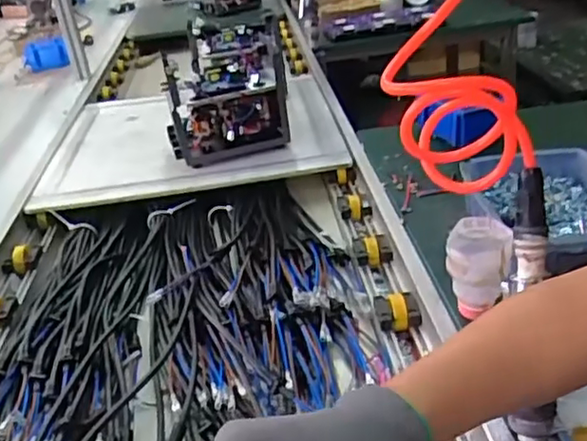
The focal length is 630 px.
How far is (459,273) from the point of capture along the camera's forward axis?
2.180 ft

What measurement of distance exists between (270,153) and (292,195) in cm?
9.9

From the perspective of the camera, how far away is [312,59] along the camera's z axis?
1807 millimetres

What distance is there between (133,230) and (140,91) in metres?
0.799

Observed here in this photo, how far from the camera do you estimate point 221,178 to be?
1.136 m

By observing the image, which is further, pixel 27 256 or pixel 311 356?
pixel 27 256

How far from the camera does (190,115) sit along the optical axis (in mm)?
1126

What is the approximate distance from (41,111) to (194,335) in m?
1.105

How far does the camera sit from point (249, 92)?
1.126 metres

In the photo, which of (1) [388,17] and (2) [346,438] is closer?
(2) [346,438]

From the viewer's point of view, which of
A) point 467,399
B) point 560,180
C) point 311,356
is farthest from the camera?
point 560,180

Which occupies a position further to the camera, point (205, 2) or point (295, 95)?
point (205, 2)

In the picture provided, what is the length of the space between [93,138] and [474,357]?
1.141m

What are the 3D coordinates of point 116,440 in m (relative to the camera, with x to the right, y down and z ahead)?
(-0.191, 0.237, 0.680)

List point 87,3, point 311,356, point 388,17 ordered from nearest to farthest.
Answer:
point 311,356 < point 388,17 < point 87,3

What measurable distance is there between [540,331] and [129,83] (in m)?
1.661

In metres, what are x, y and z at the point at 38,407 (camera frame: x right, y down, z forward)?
(-0.292, 0.214, 0.724)

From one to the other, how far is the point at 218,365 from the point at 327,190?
48.3cm

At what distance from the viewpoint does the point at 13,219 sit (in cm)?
106.8

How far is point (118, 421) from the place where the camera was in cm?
71.8

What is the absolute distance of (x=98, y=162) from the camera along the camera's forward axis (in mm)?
1250

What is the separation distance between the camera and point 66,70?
5.965 feet

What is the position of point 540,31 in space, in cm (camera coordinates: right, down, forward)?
(103.8, -79.1, 263.6)
